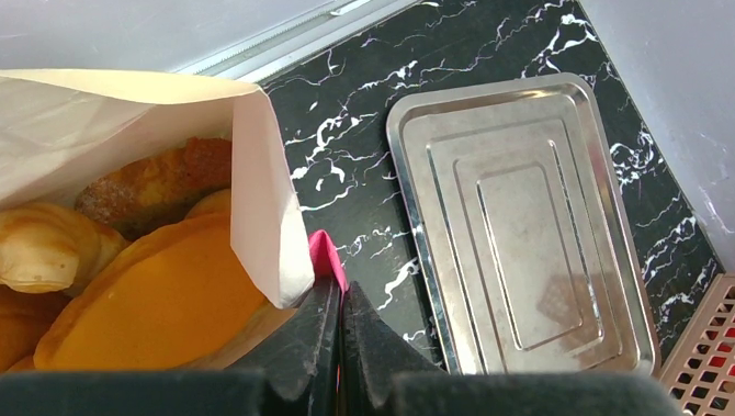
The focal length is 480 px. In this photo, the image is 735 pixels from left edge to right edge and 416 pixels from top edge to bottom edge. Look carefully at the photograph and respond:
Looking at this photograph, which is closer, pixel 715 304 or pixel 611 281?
pixel 611 281

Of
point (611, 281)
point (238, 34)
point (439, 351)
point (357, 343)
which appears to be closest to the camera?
point (357, 343)

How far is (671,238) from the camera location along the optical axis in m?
0.564

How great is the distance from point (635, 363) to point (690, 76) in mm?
318

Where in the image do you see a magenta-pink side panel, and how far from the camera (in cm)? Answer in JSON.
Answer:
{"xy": [326, 253], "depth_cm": 13.7}

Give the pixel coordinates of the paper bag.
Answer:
(99, 125)

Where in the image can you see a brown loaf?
(160,180)

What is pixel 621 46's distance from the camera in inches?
22.06

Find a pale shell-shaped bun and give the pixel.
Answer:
(33, 248)

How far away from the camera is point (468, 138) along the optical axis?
0.471 m

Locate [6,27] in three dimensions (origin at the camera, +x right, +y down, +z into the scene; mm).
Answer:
(-179, -89, 229)

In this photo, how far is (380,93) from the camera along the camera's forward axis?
1.447 ft

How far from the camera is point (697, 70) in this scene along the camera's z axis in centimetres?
52.6

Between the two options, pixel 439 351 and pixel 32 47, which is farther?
pixel 439 351

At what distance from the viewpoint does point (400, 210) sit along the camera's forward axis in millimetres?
434

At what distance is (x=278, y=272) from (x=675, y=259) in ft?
1.899

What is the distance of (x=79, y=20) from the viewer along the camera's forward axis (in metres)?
0.257

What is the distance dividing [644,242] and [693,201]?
102mm

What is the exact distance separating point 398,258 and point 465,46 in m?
0.226

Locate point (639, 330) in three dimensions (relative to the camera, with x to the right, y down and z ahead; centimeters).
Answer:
(29.7, 13.5, 52.3)

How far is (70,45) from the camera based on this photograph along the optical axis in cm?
27.3
